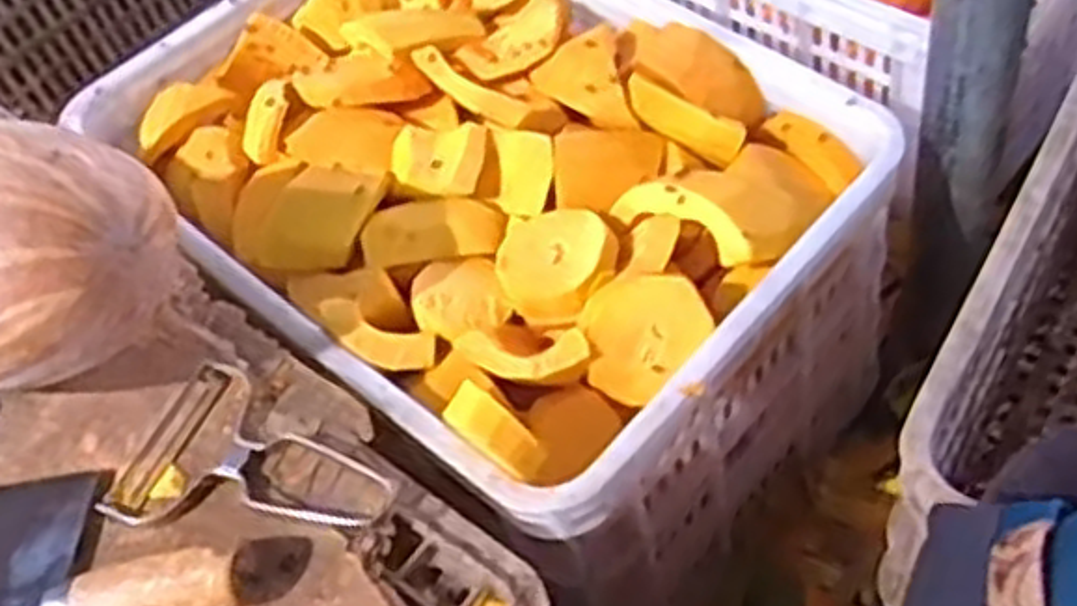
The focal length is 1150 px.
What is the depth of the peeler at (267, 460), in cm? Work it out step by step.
Opposite edges: (102, 497), (398, 495)
True size ≈ 15.4 cm
Size in pixels = √((398 - 102)² + (497 - 495)²) = 296 px
Depth = focal length × true size / size in pixels = 1150 × 15.4 / 296 = 59.8 cm
